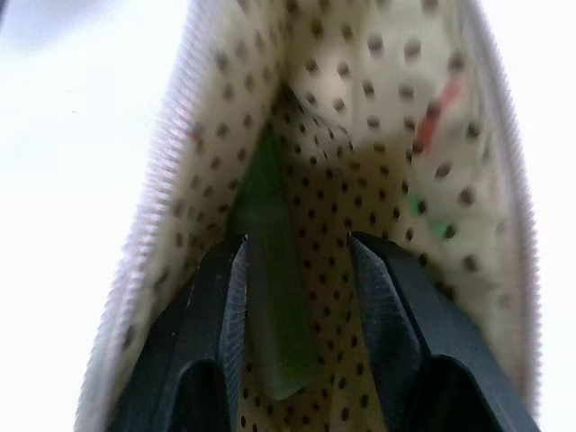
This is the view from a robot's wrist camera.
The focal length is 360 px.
> Which is closer to where the photo was taken from, the surface at <455, 225> or the light-green highlighter near <271, 306>?
[1] the surface at <455, 225>
[2] the light-green highlighter near <271, 306>
[1] the surface at <455, 225>
> Which is closer to where the photo was taken from, the surface at <391, 328> or the surface at <254, 209>?
[1] the surface at <254, 209>
[2] the surface at <391, 328>
[2] the surface at <391, 328>
> Which is closer to where the photo was taken from, the surface at <256, 222> or the surface at <404, 384>?
[1] the surface at <404, 384>
[2] the surface at <256, 222>
[1] the surface at <404, 384>
> How far off is the surface at <391, 328> from the light-green highlighter near <271, 306>?
[1] 3.5 centimeters
[2] 5.2 centimeters
[2] 5.2 centimeters
> Estimate depth: the surface at <410, 262>.
[1] 7.6 centimeters
[2] 5.4 centimeters
[1] 7.6 centimeters
> Camera-to-surface at <451, 162> range?
[1] 13.8 centimeters
[2] 7.7 centimeters
[3] 24.5 centimeters
[4] 4.4 centimeters
[2] 7.7 centimeters
> Find the real distance, not the image one, between the surface at <455, 225> and the surface at <451, 162>.
1.5 centimeters
